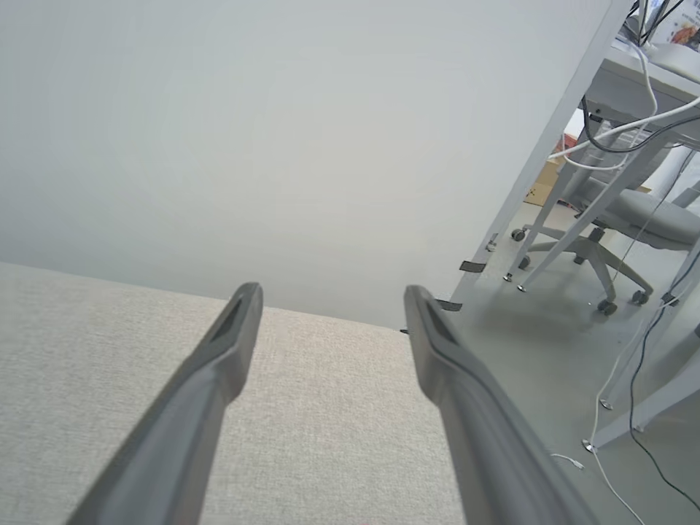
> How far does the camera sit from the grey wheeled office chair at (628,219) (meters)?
1.420
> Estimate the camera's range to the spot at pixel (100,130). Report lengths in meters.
0.478
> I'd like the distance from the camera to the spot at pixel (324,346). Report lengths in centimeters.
40.3
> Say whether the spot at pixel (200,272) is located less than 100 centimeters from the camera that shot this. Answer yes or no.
yes
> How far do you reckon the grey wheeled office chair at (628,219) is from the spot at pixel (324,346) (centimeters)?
151.5
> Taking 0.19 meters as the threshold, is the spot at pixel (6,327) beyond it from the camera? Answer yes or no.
yes
